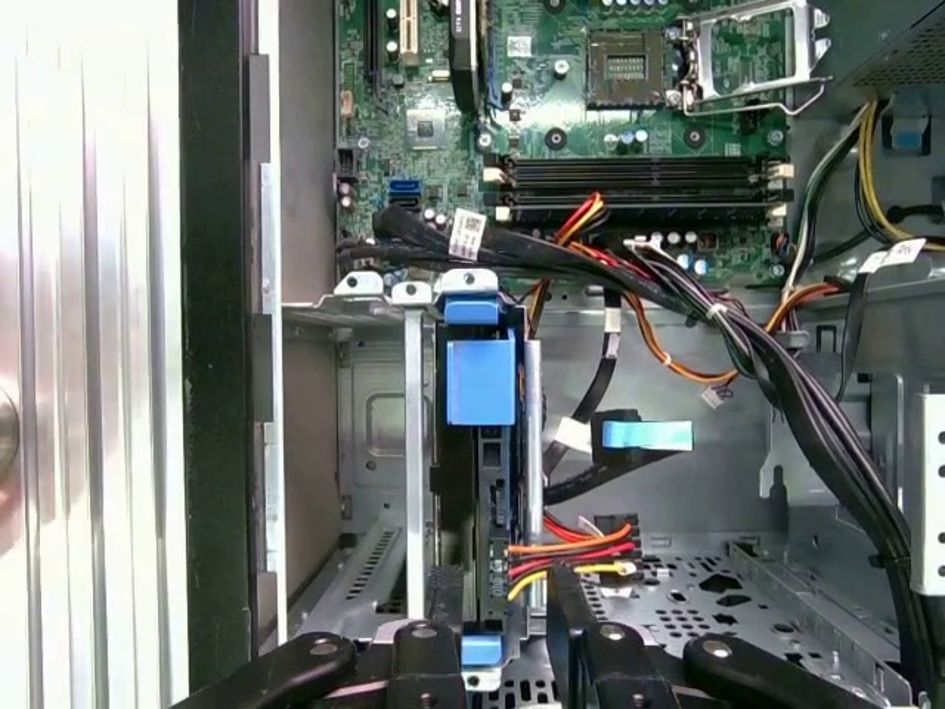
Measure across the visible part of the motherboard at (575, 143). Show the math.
True size ≈ 24.2 cm
Opposite edges: (337, 143), (786, 143)
Apparent size = 786 - 337 = 449 px
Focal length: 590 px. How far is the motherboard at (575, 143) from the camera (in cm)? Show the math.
Depth = focal length · true size / apparent size = 590 · 24.2 / 449 = 31.8 cm
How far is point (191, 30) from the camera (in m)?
0.164
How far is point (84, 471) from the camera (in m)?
0.346
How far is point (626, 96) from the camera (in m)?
0.312
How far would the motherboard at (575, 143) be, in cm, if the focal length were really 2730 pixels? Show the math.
Depth = focal length · true size / apparent size = 2730 · 24.2 / 449 = 147.1 cm
